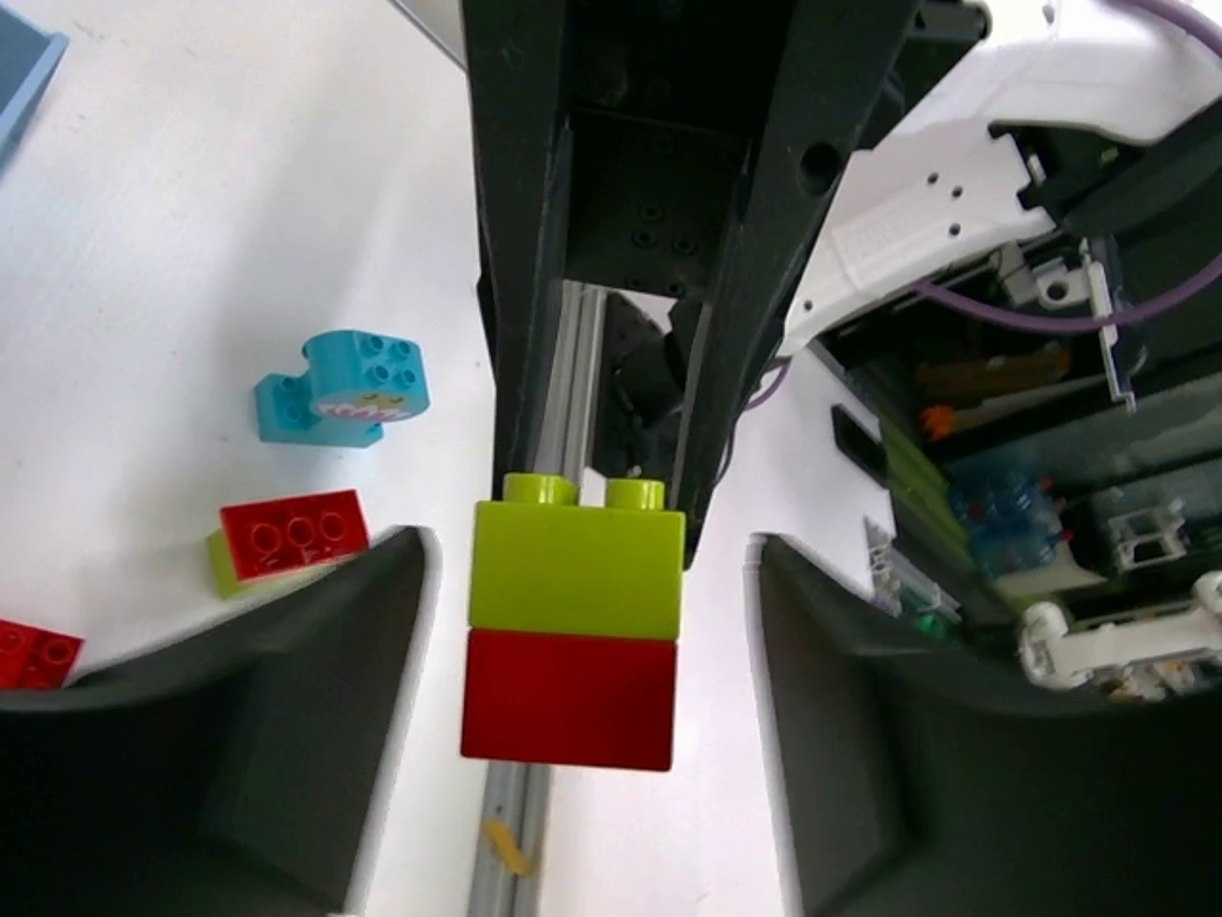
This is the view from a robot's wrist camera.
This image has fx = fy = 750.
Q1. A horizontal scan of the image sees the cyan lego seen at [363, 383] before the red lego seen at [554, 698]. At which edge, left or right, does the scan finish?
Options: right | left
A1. right

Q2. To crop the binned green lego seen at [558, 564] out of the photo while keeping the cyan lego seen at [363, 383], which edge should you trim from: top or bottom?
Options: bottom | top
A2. bottom

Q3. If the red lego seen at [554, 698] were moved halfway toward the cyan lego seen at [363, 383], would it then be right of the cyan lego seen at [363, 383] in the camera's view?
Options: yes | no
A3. yes

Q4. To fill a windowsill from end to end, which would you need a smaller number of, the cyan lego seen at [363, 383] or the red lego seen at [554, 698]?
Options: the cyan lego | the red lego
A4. the cyan lego

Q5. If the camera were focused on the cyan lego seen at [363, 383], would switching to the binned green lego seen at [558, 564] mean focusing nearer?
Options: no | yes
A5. yes

